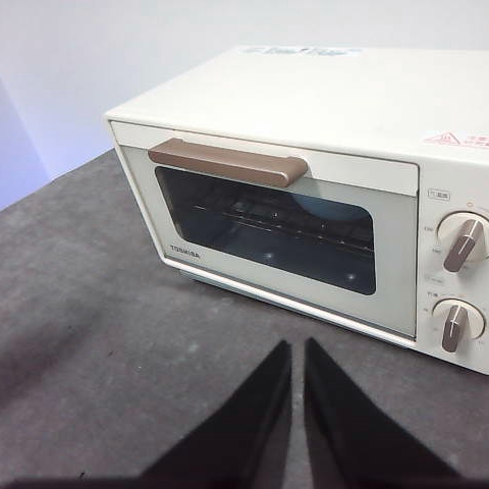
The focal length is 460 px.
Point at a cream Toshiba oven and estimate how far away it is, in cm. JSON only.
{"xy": [365, 191], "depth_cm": 31.3}
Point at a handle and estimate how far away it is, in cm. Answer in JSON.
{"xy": [231, 163], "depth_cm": 33.2}
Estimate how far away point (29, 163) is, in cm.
119.6
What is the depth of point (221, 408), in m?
0.086
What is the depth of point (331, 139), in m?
0.309
